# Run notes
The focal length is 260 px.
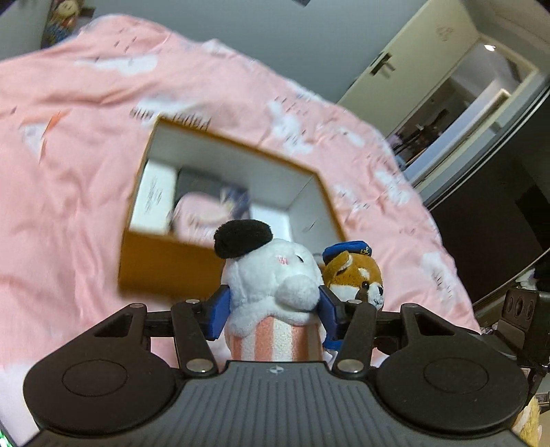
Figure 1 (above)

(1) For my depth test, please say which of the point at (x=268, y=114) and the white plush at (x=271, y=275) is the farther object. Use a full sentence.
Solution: Of the point at (x=268, y=114) and the white plush at (x=271, y=275), the camera is farther from the point at (x=268, y=114).
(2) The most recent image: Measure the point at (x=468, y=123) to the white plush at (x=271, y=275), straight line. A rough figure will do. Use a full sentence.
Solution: The white plush at (x=271, y=275) lies at a distance from the point at (x=468, y=123) of about 356 cm.
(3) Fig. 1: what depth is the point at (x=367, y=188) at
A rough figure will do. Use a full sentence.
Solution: The camera sees the point at (x=367, y=188) at a depth of 81 cm.
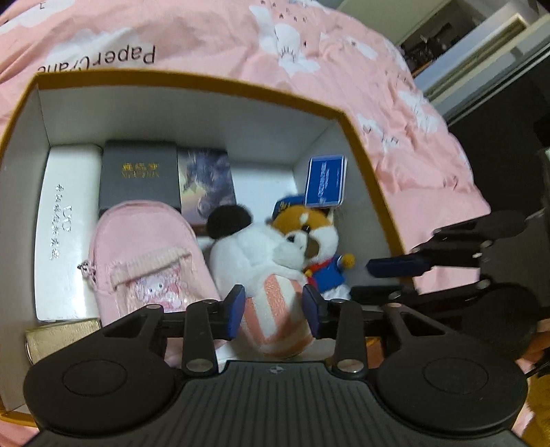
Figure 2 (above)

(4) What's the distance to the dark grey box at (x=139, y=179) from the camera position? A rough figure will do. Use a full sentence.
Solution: From where the picture was taken, the dark grey box at (x=139, y=179) is about 19 cm away.
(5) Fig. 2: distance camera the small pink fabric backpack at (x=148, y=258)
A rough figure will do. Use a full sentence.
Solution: In camera coordinates, the small pink fabric backpack at (x=148, y=258) has a depth of 15 cm.
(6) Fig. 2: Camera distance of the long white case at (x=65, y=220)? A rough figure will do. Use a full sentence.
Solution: The depth of the long white case at (x=65, y=220) is 15 cm.
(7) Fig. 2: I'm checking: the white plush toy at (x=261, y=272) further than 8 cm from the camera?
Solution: Yes
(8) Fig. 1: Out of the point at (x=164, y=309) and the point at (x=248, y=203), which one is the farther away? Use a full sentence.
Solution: Comparing the point at (x=164, y=309) with the point at (x=248, y=203), the object at greater depth is the point at (x=248, y=203).
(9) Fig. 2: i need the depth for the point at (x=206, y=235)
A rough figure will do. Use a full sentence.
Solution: The camera is separated from the point at (x=206, y=235) by 23 cm.
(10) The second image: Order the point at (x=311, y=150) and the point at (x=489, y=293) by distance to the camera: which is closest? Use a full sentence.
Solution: Between the point at (x=489, y=293) and the point at (x=311, y=150), the nearer to the camera turns out to be the point at (x=489, y=293).
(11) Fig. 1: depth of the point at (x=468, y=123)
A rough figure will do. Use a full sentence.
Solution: Relative to the camera, the point at (x=468, y=123) sits at a depth of 236 cm.
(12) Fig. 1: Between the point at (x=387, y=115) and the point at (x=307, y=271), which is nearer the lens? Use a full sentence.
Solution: Between the point at (x=307, y=271) and the point at (x=387, y=115), the lens is nearest to the point at (x=307, y=271).
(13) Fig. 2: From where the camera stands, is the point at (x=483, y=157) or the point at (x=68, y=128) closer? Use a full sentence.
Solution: Of the point at (x=483, y=157) and the point at (x=68, y=128), the one in front from the camera's view is the point at (x=68, y=128).
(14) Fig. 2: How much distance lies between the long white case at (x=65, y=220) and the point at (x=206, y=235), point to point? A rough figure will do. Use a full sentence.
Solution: Between the long white case at (x=65, y=220) and the point at (x=206, y=235), the distance is 13 cm.
